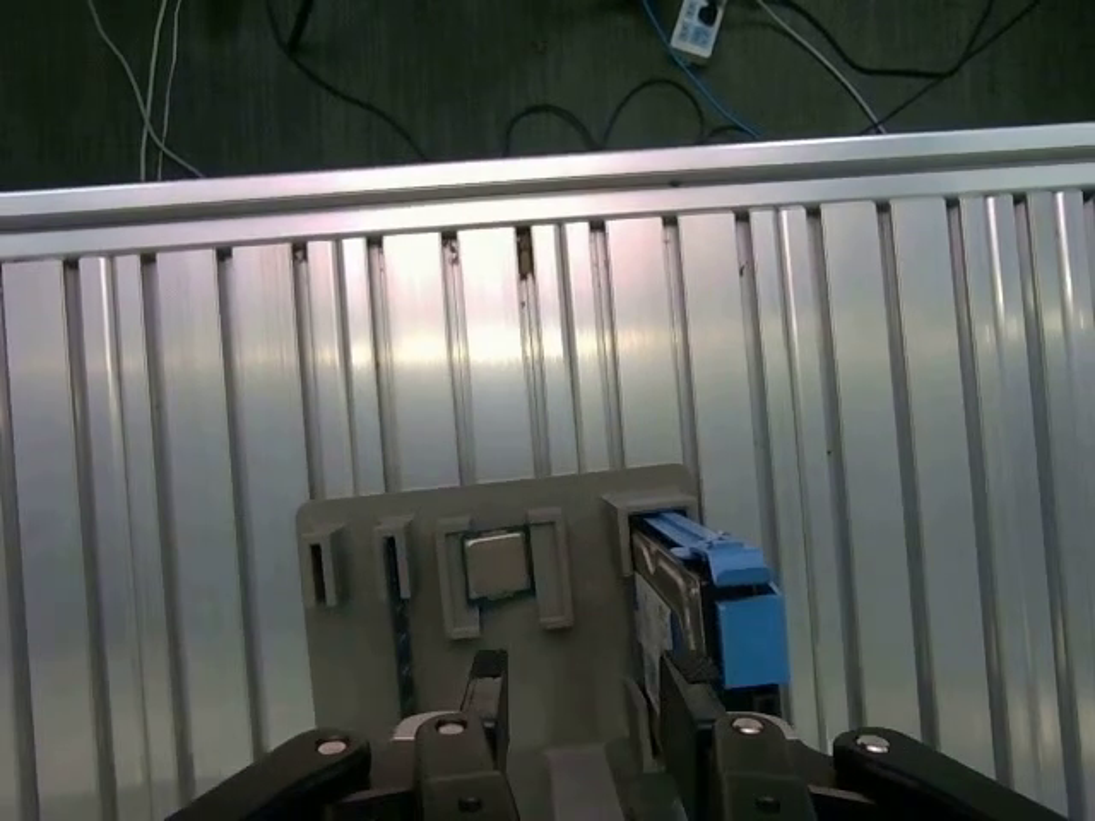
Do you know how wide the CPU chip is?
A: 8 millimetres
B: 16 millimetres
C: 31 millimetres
C
